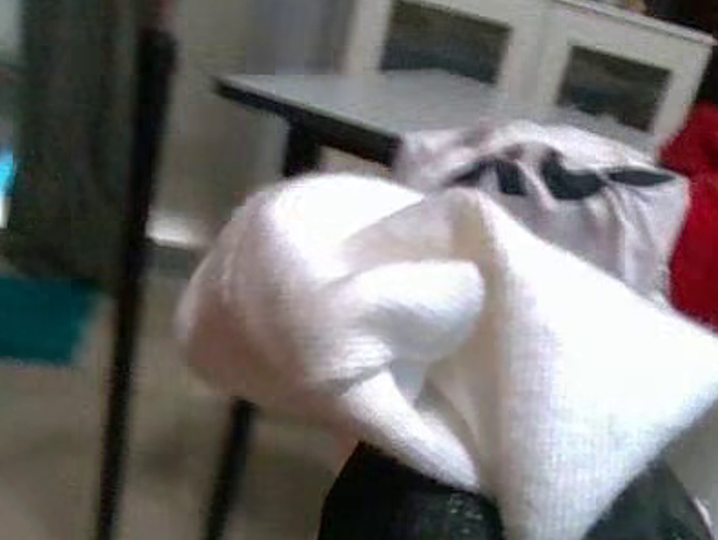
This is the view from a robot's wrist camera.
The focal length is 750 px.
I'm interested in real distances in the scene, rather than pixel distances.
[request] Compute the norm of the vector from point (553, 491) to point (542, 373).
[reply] 1.0 cm
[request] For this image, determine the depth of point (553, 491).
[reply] 5.8 cm
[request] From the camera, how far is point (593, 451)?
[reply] 5.8 cm
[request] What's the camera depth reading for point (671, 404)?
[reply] 6.3 cm
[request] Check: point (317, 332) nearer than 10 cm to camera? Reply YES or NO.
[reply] YES
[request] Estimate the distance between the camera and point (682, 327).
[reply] 7.0 cm
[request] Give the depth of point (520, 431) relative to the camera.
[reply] 6.0 cm
